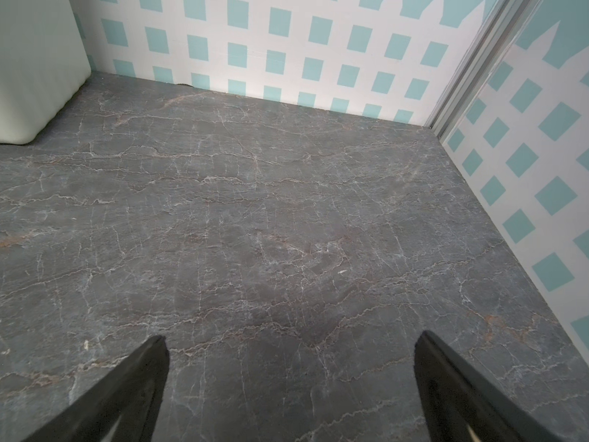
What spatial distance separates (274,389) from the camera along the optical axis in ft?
0.523

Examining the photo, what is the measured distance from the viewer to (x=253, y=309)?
0.187 meters

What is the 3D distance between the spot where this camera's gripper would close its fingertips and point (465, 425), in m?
0.055

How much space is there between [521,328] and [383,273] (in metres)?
0.124

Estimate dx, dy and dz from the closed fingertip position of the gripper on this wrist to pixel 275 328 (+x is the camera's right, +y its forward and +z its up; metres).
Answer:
(-0.012, 0.086, -0.025)

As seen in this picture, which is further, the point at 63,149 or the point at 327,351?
the point at 63,149

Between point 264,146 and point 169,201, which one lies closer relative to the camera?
point 169,201

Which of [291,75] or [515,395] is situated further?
[291,75]

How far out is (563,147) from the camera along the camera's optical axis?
27.6 cm

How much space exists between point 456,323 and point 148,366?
0.747 feet

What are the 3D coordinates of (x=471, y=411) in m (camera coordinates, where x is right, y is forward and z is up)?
(0.045, 0.066, -0.045)

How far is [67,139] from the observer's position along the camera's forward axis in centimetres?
25.7

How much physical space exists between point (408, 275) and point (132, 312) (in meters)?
0.228

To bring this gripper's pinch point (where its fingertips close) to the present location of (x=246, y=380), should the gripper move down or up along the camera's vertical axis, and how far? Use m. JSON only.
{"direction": "down", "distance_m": 0.046}

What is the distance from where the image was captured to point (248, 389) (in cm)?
15.7

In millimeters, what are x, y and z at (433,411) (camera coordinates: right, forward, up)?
(45, 84, -58)

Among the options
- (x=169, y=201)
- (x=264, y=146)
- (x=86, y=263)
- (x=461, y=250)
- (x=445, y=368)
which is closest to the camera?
(x=445, y=368)

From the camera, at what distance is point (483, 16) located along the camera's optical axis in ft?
1.170

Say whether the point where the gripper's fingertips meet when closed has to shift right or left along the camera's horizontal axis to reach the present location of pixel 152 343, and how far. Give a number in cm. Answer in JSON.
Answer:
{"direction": "left", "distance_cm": 5.0}

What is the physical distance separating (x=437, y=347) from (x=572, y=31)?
397mm

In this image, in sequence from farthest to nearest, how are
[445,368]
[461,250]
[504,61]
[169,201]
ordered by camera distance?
[504,61] > [461,250] > [169,201] > [445,368]

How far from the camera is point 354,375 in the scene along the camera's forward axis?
0.567 ft

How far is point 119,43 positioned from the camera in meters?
0.366

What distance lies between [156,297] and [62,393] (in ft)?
0.212

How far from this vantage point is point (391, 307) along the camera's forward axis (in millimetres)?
211

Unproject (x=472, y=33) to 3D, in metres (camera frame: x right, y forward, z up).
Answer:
(0.267, 0.372, 0.263)

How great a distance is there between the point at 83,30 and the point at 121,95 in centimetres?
13.5
